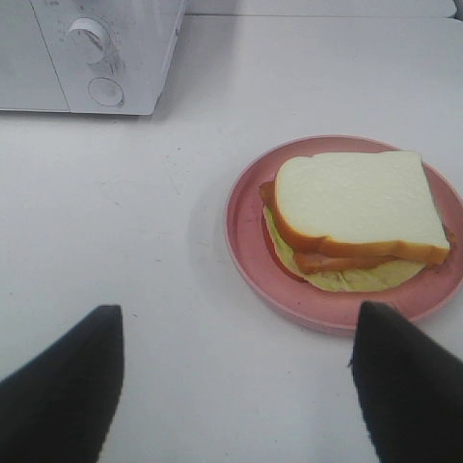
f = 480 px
Prompt: If someone slid the round button at x=106, y=92 farther out on the gripper's same side, would it move left or right as seen by the camera?
Response: Left.

Prompt: In the camera's view, would moving the gripper a little to the left bring it sideways nearer to the round button at x=106, y=92?
Response: Yes.

Prompt: Measuring in pixels up from the bottom edge of the photo, is the sandwich at x=352, y=222 at a lesser height than the round button at x=106, y=92?
Response: Yes.

Prompt: Suppose the picture were reflected as in a mirror. Where would the sandwich at x=352, y=222 sit relative to the gripper, left or right?
Response: Left.

